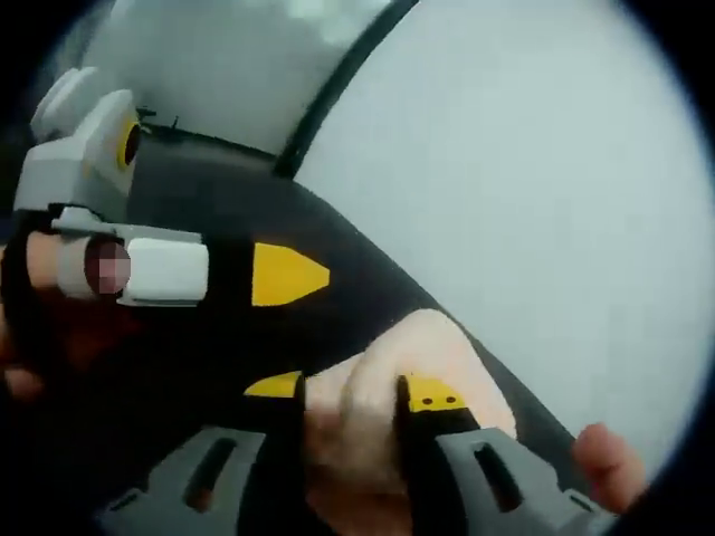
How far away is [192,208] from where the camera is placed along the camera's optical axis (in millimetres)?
257

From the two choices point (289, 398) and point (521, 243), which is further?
point (521, 243)

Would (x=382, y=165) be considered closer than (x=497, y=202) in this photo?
No

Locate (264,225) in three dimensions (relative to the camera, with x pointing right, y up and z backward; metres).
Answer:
(-0.137, 0.064, -0.333)

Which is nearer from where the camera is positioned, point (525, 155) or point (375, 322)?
point (375, 322)

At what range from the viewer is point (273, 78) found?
0.463 meters

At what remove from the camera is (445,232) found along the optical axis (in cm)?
46.8

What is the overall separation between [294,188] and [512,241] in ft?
1.798

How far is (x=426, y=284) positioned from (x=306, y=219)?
0.285 m

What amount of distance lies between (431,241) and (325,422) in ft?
1.468

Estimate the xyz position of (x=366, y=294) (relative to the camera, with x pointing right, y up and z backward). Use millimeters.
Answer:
(16, -38, -329)

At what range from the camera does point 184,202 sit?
25.5cm

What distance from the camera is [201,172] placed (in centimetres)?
36.6

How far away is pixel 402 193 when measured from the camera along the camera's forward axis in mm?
516

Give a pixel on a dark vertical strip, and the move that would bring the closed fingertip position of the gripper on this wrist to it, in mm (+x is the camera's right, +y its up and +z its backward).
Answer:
[335, 95], offset (-73, 589, -462)

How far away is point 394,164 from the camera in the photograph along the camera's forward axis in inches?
20.50

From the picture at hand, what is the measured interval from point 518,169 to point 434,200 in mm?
203

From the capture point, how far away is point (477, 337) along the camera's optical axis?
433mm
